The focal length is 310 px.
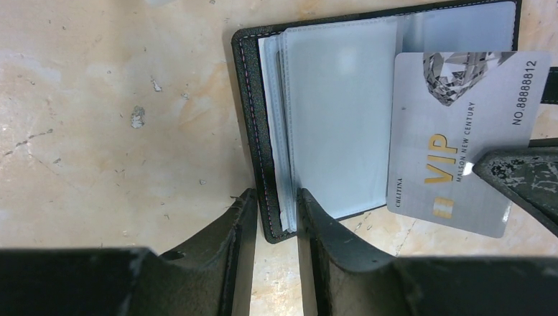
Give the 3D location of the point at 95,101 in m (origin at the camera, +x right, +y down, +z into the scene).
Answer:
(-0.071, -0.022, 0.119)

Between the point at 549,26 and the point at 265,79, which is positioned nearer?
the point at 265,79

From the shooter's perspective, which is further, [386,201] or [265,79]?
[386,201]

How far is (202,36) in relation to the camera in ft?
0.408

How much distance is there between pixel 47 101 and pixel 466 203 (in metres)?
0.185

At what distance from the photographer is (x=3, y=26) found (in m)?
0.103

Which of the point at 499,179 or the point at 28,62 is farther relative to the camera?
the point at 499,179

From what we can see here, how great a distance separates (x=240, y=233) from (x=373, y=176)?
97 mm

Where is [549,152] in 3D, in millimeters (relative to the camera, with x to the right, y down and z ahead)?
(102, -2, 117)

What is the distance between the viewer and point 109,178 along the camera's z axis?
0.129 m

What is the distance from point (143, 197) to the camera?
13.6 centimetres

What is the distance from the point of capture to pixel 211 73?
0.130 m

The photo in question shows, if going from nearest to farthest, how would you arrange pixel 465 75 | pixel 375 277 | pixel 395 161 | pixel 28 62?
pixel 375 277
pixel 28 62
pixel 465 75
pixel 395 161

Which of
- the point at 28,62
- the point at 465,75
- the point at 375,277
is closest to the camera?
the point at 375,277

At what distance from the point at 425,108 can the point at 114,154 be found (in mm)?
139

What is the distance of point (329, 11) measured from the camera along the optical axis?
0.138 metres

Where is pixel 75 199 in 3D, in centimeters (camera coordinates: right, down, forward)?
(-8.5, 1.7, 12.7)

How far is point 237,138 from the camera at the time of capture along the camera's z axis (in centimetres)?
14.2

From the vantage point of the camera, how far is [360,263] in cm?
6.6

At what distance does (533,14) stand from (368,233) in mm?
158

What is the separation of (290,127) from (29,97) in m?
0.102

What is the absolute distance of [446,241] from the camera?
0.700 ft
